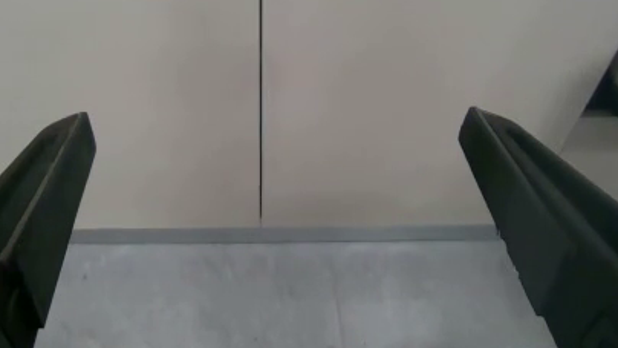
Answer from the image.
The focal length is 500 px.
the point at [387, 180] depth:
71 centimetres
the cabinet doors at pixel [262, 36] depth:
52 centimetres
the point at [31, 54] depth:
50 centimetres
the point at [490, 45] depth:
57 centimetres
the point at [536, 36] depth:
56 centimetres
